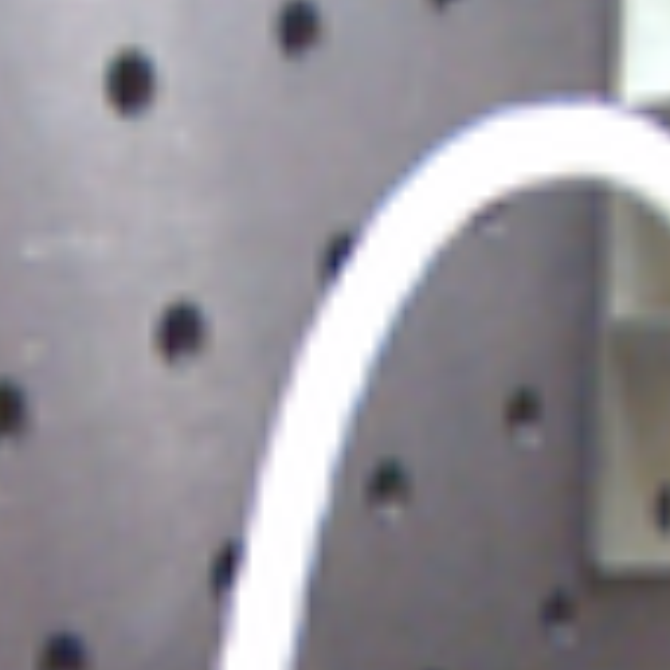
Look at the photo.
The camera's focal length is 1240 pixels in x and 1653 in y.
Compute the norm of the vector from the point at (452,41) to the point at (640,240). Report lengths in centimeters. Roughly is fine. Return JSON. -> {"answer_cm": 4}
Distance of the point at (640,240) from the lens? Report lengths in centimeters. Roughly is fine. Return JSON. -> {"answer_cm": 19}
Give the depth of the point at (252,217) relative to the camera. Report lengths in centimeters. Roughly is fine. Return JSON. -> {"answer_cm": 16}
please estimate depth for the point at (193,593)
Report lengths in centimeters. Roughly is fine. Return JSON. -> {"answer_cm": 16}
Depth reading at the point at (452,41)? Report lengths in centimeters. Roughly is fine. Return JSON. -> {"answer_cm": 18}
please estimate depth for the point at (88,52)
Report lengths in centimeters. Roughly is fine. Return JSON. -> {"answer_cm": 15}
